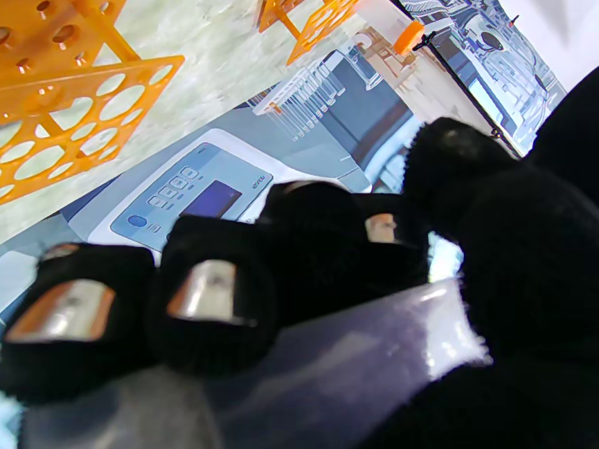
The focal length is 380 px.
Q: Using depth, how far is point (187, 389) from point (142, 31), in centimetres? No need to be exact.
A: Estimated: 27 centimetres.
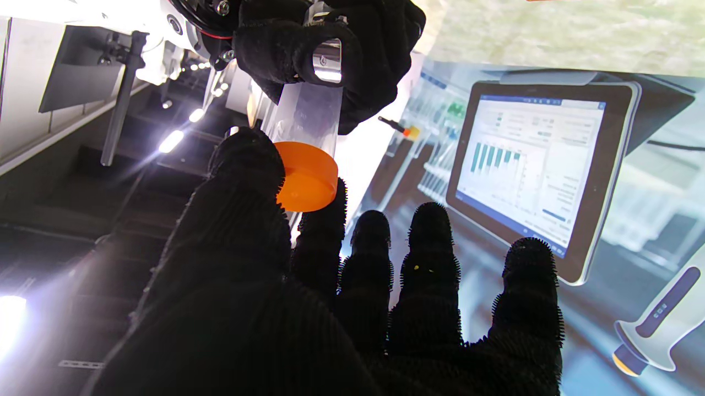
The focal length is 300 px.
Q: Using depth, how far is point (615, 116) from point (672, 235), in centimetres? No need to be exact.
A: Estimated: 24 centimetres.
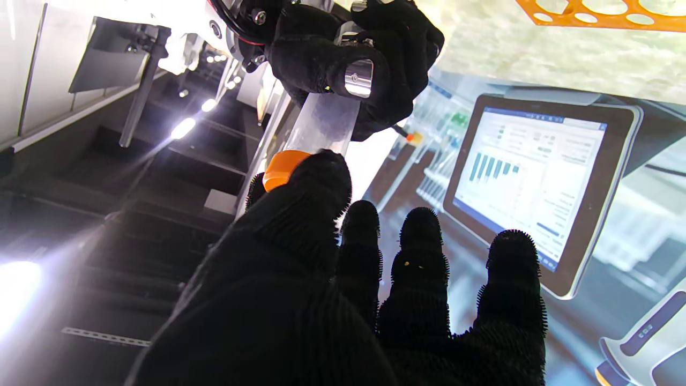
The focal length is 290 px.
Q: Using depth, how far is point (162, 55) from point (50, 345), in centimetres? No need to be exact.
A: Estimated: 241 centimetres.
